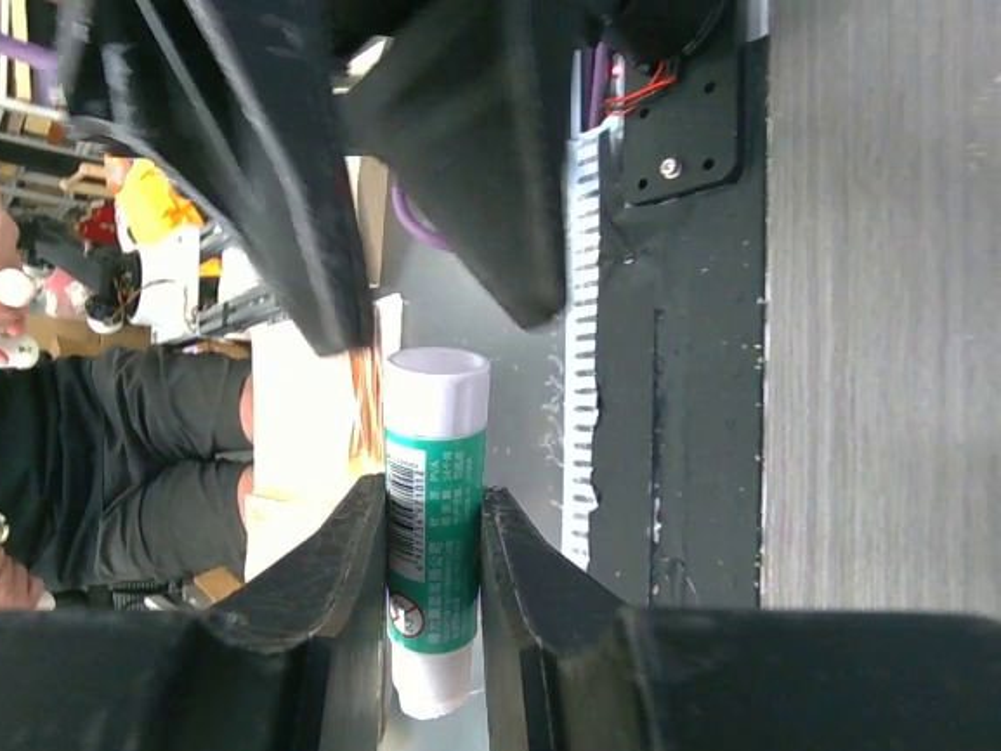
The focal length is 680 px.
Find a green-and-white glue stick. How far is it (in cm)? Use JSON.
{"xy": [436, 385], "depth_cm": 11.7}
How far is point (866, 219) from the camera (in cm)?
29.5
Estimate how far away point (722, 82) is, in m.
0.34
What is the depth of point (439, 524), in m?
0.13
